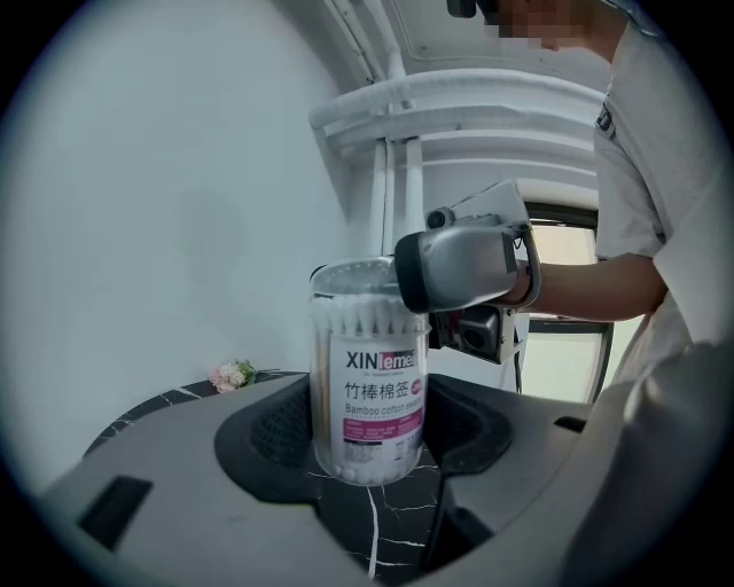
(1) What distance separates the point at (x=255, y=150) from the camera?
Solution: 51.5 cm
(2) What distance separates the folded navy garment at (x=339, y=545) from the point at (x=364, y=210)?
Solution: I don't see any folded navy garment in this image.
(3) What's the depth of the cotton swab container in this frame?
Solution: 6.1 cm
